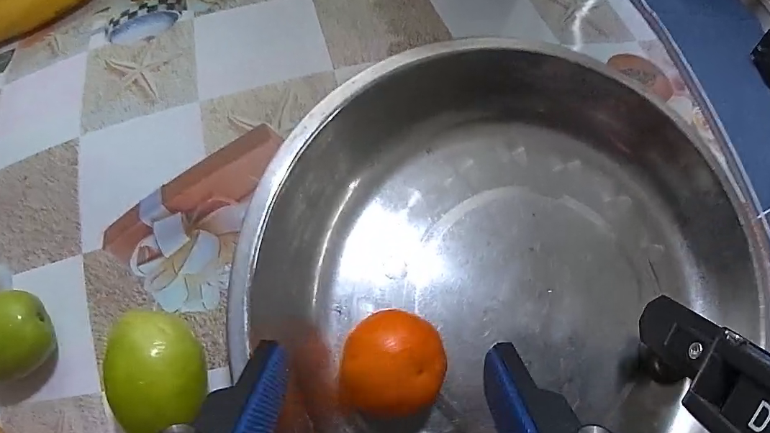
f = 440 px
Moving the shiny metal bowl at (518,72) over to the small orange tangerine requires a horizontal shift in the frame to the left.
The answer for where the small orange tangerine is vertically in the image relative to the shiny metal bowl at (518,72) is down.
